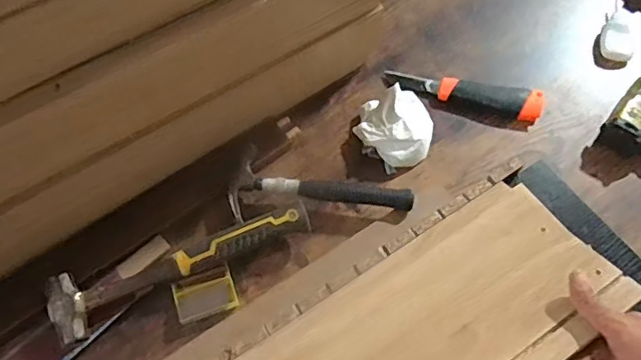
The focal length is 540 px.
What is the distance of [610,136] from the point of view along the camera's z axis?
0.676 metres

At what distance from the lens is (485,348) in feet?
1.614

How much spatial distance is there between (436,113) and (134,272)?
0.407m

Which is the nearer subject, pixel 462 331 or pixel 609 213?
pixel 462 331

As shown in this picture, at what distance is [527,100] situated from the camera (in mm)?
679

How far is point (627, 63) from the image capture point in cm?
72.2

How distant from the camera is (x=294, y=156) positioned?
2.164 feet

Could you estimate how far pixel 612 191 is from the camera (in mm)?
646

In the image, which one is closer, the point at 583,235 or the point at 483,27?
the point at 583,235

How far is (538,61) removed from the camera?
72.9 centimetres

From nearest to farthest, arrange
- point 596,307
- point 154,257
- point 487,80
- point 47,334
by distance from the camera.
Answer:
point 596,307 → point 47,334 → point 154,257 → point 487,80

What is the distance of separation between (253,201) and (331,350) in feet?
0.669

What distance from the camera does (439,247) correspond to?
55.8 cm

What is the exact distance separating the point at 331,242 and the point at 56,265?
1.001 ft

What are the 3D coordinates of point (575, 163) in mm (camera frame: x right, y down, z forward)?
(306, -19, 662)

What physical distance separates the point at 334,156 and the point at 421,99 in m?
0.136

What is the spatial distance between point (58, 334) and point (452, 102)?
1.710 feet

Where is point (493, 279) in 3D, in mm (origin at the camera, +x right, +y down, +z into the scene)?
(167, 96, 532)

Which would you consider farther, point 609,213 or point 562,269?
point 609,213

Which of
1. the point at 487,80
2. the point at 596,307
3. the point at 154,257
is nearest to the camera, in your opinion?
the point at 596,307

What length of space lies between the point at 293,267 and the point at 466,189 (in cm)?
21.1

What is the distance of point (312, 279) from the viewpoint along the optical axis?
0.573m

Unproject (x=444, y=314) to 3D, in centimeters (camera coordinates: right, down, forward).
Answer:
(11.7, 12.7, 51.5)
